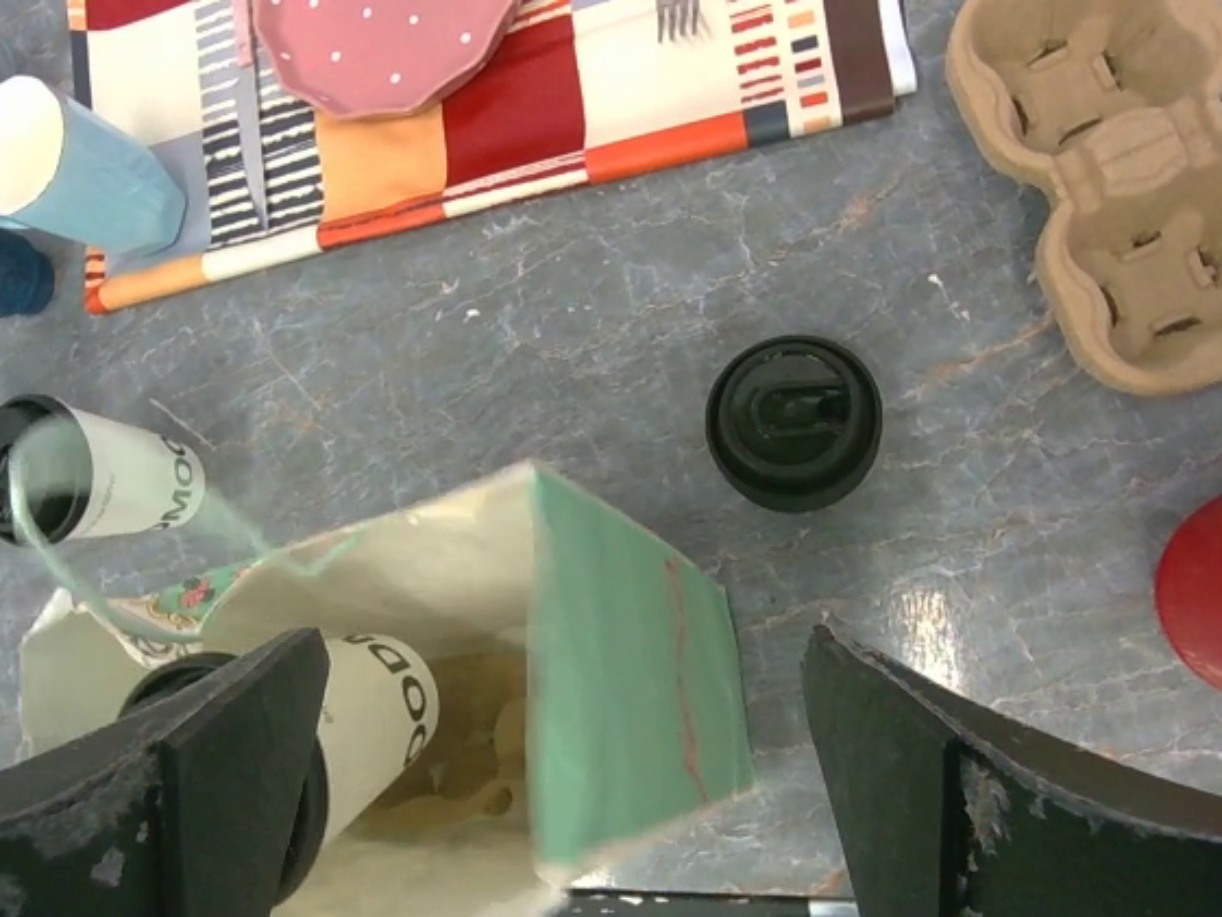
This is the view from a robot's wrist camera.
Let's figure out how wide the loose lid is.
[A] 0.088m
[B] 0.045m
A

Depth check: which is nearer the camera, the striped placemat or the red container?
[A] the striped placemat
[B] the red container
B

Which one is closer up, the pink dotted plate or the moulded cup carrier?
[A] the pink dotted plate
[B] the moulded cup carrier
B

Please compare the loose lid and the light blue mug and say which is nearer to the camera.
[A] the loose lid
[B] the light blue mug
A

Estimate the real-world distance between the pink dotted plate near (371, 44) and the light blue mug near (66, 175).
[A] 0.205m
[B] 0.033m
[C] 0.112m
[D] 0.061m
A

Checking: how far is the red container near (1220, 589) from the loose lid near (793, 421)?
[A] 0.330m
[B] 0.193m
B

